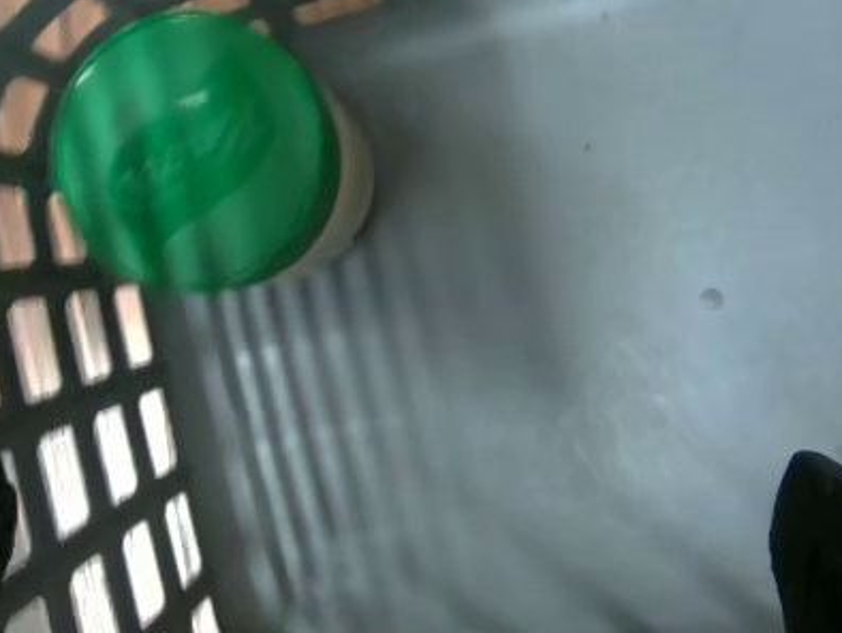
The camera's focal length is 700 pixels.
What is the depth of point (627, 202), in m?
0.224
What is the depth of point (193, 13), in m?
0.160
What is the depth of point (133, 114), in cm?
16.0
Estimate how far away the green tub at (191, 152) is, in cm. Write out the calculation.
Real span ≈ 6.3 cm
Opposite edges: (211, 13), (211, 289)
Apparent span = 289 − 13 = 276 px
Distance = focal length × real span / apparent span = 700 × 6.3 / 276 = 16.0 cm
